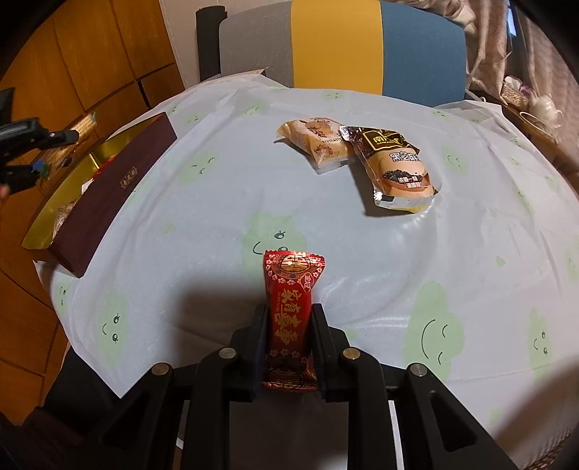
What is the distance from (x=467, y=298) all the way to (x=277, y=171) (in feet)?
0.648

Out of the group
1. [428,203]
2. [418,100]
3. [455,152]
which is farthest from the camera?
[418,100]

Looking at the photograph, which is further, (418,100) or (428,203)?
(418,100)

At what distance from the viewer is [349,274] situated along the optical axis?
0.138 meters

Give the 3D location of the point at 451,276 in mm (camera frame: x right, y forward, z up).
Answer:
(118, 127, -18)

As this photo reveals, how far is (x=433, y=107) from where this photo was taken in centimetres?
62.4

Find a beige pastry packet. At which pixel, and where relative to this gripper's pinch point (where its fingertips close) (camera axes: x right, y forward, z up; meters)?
(315, 143), offset (0.027, 0.068, 0.143)

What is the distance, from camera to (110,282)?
0.505 ft

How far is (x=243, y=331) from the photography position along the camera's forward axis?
0.091 metres

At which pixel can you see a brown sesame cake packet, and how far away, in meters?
[398,170], 0.155 meters

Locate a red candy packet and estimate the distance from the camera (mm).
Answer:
(290, 311), 100 mm

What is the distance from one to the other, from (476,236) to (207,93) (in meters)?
0.607

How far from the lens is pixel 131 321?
0.433 ft

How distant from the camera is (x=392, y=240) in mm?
149

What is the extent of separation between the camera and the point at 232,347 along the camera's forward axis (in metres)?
0.080

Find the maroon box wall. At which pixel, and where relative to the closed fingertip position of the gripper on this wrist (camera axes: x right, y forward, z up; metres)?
(109, 195), offset (-0.208, 0.061, 0.102)

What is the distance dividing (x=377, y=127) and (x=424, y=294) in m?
0.240

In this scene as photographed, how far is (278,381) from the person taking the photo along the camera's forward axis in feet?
0.298

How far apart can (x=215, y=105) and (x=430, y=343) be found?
504mm

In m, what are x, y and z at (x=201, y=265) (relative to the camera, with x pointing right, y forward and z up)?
(-0.062, 0.153, -0.010)

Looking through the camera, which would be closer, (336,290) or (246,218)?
(336,290)
